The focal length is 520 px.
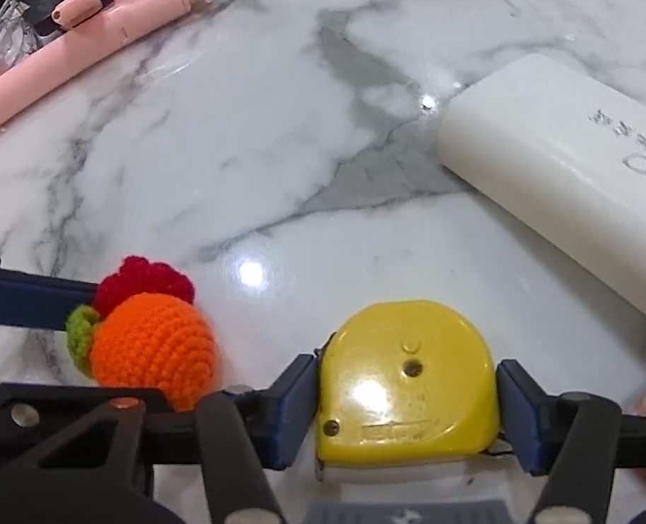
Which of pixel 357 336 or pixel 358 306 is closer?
pixel 357 336

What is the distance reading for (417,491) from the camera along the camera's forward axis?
0.443ft

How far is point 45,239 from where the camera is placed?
21.5 cm

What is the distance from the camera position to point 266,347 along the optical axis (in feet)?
0.60

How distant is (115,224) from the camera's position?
217mm

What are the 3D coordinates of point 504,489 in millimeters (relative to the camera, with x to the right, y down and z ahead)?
(49, 65, 133)

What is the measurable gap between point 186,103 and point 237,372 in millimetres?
146

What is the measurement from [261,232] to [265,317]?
3.8 centimetres

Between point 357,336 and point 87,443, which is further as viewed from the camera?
point 357,336

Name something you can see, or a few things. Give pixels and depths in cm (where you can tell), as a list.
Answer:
- yellow tape measure (410,380): 12.6 cm
- pink selfie stick (87,37)

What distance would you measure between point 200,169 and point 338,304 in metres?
0.09

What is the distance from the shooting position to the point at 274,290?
195mm

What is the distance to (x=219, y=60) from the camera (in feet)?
0.89

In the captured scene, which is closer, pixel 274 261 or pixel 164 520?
pixel 164 520

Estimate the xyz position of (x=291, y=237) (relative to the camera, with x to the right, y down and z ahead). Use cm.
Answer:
(-1.3, -1.0, 20.8)

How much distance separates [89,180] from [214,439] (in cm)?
18.8

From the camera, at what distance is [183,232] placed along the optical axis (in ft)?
0.69

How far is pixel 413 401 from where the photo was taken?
12.3cm
